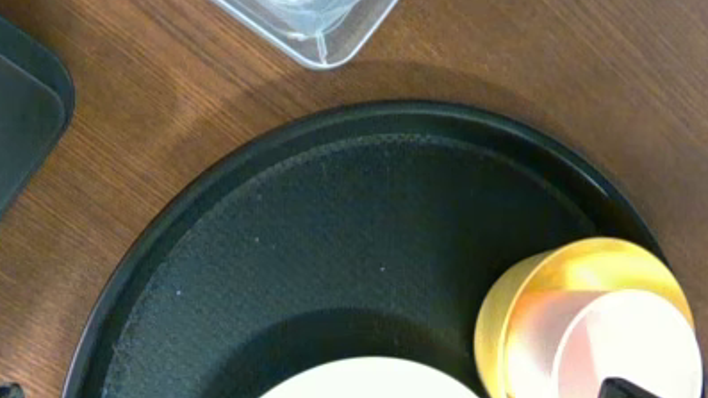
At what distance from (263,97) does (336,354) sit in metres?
0.141

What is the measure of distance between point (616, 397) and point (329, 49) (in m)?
0.253

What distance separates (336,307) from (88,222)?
0.436 ft

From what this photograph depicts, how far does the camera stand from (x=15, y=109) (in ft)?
0.859

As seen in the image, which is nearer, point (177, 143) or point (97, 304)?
point (97, 304)

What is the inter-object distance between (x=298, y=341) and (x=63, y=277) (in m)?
0.121

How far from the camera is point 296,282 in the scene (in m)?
0.302

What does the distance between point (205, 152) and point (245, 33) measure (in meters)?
0.067

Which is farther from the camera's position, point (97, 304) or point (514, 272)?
point (514, 272)

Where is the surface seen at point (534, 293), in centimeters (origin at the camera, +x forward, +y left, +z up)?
(28.9, -8.8, -4.6)

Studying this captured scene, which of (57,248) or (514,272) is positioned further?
(514,272)

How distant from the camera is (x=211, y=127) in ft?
0.965

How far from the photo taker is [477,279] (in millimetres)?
336

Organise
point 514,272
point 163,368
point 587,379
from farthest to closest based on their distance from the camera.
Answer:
point 514,272 > point 163,368 > point 587,379

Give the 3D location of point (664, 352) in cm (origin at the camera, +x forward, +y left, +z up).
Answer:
(26.2, -13.7, -6.8)

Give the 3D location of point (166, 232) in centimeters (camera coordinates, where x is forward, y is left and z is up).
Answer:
(27.1, 9.0, -1.6)

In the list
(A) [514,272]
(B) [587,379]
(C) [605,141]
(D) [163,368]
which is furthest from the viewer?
(C) [605,141]

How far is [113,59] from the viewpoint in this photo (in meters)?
0.280

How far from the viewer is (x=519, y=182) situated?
0.346 metres

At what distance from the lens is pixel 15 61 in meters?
0.262

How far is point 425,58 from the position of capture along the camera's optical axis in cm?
33.6

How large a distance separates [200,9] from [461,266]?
19.8 cm

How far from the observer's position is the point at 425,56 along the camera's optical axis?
336 millimetres
